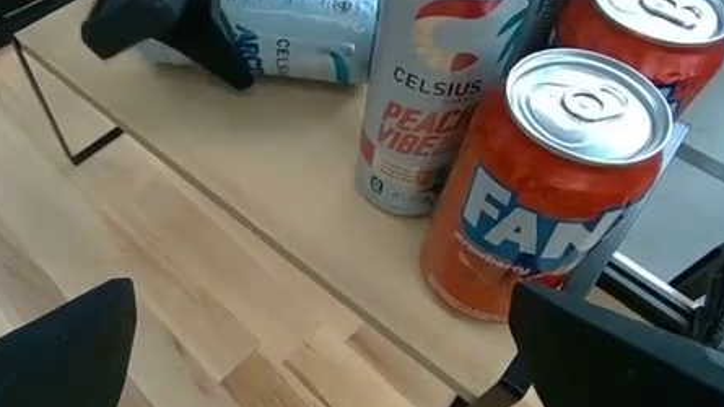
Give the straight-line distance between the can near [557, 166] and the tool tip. The separation between the fingertips and the can near [557, 166] measures 10.4 centimetres.
